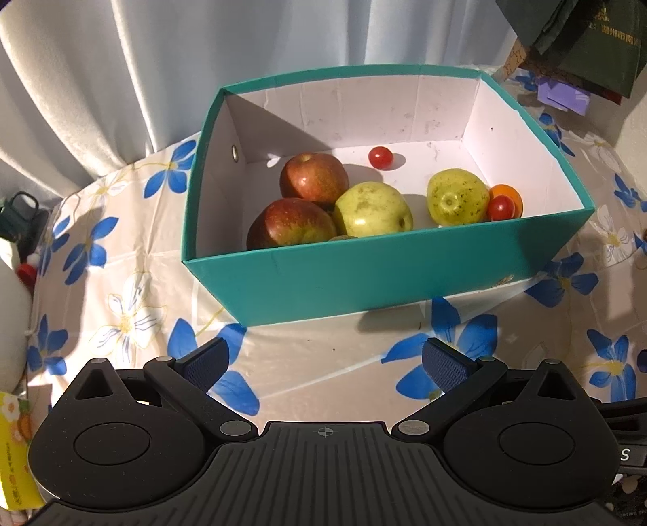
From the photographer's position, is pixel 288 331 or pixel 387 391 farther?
pixel 288 331

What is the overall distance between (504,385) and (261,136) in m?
0.320

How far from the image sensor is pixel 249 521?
0.034 metres

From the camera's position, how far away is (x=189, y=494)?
0.037m

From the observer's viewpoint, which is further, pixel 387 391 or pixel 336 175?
pixel 336 175

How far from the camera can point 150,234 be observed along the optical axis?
301 millimetres

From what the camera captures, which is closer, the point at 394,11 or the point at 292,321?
the point at 292,321

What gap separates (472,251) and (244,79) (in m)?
0.376

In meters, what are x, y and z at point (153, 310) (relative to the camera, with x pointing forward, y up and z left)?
(0.254, -0.042, 0.161)

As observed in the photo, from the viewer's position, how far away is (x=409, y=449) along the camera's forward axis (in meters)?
0.051

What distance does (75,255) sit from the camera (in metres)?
0.300

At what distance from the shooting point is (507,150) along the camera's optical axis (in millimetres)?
257

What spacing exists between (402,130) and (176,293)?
305 mm

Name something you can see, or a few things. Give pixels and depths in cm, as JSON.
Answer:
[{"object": "teal box", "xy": [364, 275], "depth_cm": 18.2}]

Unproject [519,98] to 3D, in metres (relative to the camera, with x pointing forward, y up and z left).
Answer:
(0.409, 0.312, -0.365)

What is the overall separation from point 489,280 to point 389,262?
4.53 inches

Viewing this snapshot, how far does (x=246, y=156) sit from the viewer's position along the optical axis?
13.02 inches

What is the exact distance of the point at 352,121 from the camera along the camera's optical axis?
0.308 metres
